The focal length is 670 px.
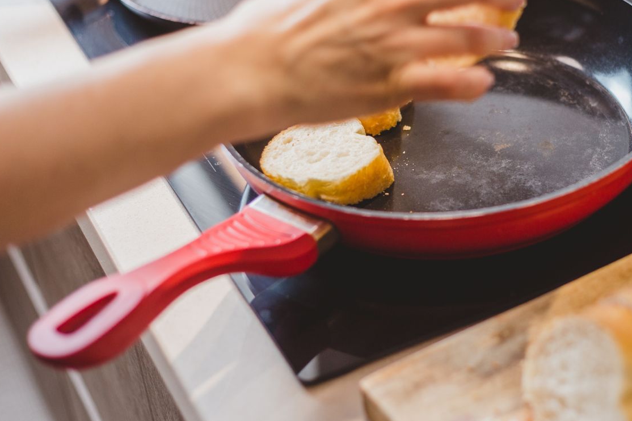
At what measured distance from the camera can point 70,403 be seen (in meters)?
1.35

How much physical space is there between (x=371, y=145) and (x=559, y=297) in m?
0.26

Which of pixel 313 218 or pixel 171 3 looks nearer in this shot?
pixel 313 218

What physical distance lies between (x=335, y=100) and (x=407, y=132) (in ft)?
1.17

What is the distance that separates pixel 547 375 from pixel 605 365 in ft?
0.15

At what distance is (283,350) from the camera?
1.88 feet

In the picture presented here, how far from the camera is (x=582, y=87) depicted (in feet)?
2.86

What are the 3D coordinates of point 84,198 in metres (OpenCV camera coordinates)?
(-0.15, -0.01, 0.44)

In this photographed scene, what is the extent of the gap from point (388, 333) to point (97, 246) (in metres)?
0.34

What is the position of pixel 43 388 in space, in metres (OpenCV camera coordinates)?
(-0.59, 0.39, 1.48)

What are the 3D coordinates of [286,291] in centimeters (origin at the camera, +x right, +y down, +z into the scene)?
(-3, 8, 63)

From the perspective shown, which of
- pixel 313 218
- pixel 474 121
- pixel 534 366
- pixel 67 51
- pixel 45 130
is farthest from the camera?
pixel 67 51

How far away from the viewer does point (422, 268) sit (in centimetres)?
65

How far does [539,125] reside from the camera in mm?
808

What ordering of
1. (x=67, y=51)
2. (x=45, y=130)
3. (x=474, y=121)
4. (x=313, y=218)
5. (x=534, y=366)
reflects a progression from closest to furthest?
(x=45, y=130), (x=534, y=366), (x=313, y=218), (x=474, y=121), (x=67, y=51)

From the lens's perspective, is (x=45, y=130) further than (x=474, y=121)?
No

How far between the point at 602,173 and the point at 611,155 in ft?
0.66

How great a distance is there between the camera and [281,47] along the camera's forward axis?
46 centimetres

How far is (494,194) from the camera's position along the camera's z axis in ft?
2.34

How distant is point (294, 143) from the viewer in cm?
75

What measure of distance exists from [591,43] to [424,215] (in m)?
0.51

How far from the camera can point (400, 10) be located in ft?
1.60

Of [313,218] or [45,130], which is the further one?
[313,218]
